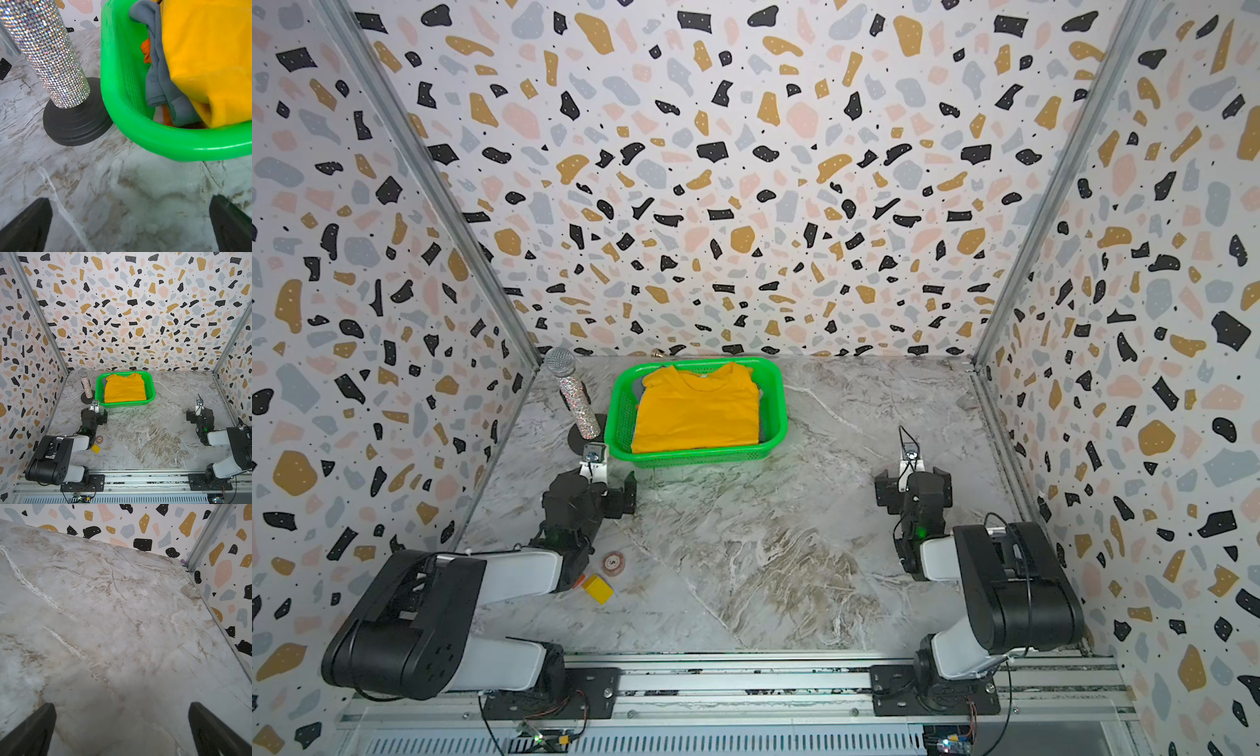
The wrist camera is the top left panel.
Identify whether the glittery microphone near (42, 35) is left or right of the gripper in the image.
left
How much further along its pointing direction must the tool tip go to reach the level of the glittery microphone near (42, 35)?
Still 2.3in.
